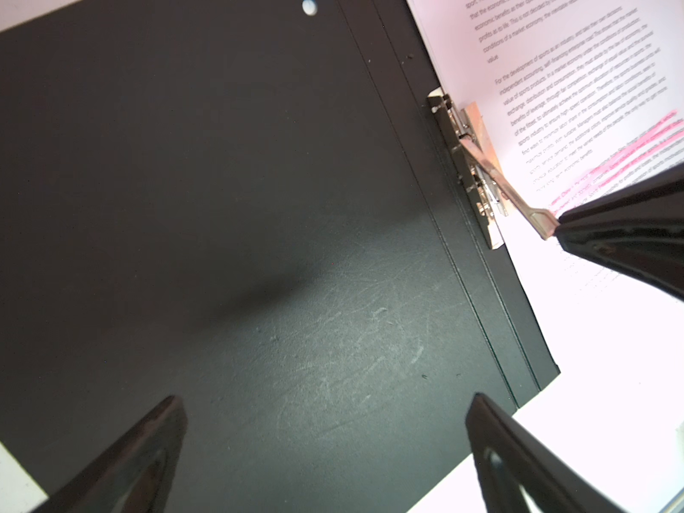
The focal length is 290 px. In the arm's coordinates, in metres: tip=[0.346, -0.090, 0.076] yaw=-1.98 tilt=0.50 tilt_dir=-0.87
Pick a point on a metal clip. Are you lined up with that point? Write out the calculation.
Metal clip: pixel (473, 163)
Spot straight below the gripper: (290, 348)
Error right in the image ~ 0.113 m
Error up in the image ~ 0.100 m
Image right, in the arm's axes = (cos(yaw), sin(yaw)) = (cos(-1.98), sin(-1.98)) = (-0.398, -0.917)
Image up, in the arm's axes = (-sin(yaw), cos(yaw)) = (0.917, -0.398)
Move = error right * image right + error up * image up = 0.113 * (-0.398, -0.917) + 0.100 * (0.917, -0.398) = (0.047, -0.143) m
New position = tip + move = (0.346, -0.090) + (0.047, -0.143) = (0.393, -0.233) m
Distance to move = sqrt(0.047**2 + (-0.143)**2) = 0.151 m
Lined up (within 0.02 m)? 0.151 >= 0.02, so no
